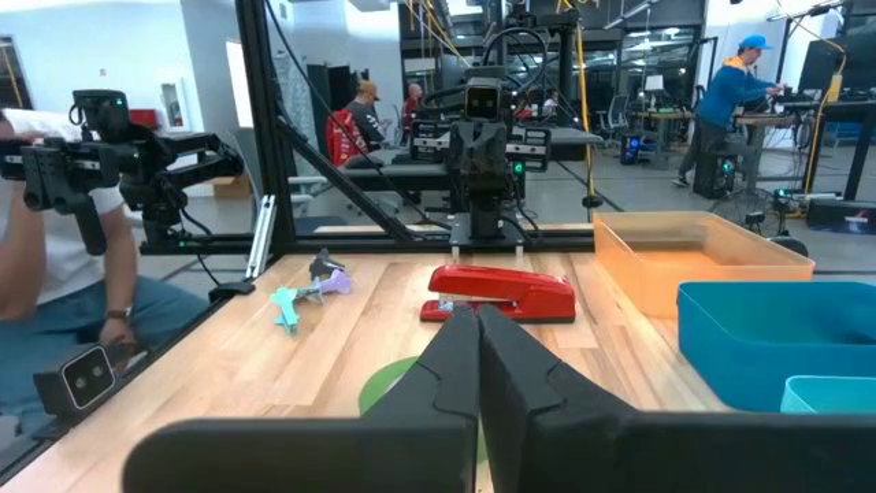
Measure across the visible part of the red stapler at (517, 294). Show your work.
True size ≈ 14.6 cm
Edge pixels: (448, 293), (574, 295)
Apparent size = √((574 − 448)² + (295 − 293)²) = 126 px
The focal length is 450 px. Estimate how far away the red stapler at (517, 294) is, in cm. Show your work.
Depth = focal length × true size / apparent size = 450 × 14.6 / 126 = 52.1 cm
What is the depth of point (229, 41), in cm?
488.9
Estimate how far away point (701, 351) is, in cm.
40.5
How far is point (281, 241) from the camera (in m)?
0.79
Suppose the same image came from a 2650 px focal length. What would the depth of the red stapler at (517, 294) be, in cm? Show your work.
Depth = focal length × true size / apparent size = 2650 × 14.6 / 126 = 307.1 cm
